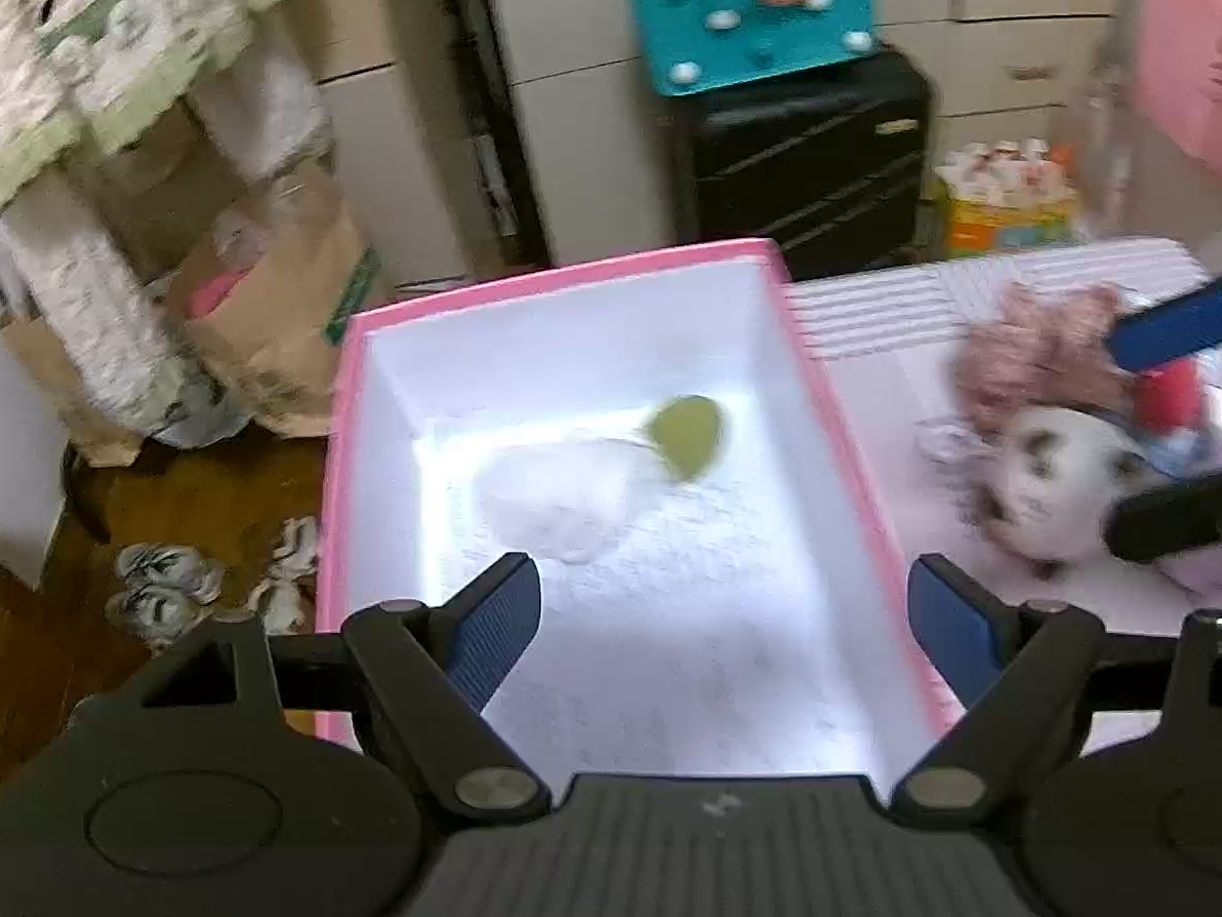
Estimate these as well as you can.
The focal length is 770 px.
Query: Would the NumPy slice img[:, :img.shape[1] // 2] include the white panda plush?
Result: No
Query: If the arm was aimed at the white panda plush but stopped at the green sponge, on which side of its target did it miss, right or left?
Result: Left
